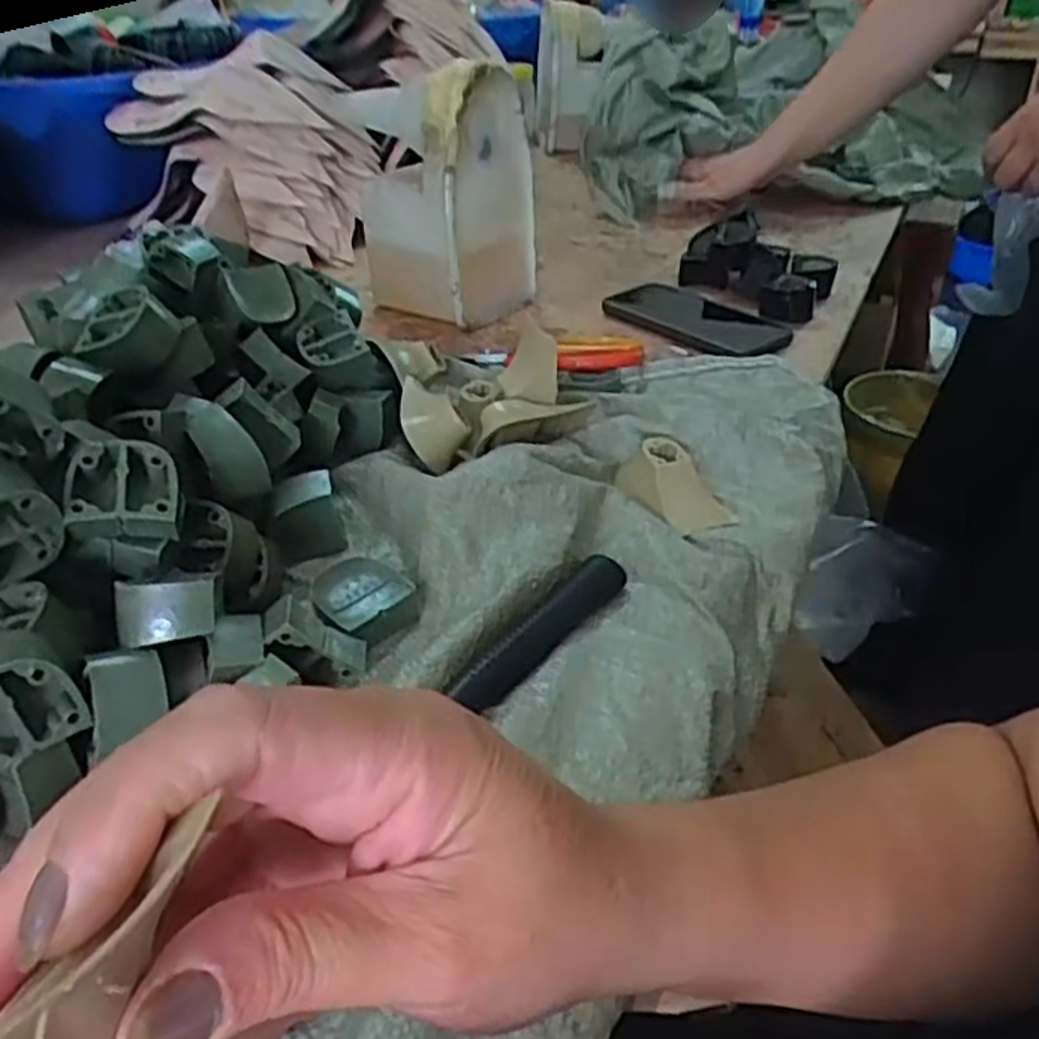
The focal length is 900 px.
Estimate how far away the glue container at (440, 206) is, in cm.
79.8
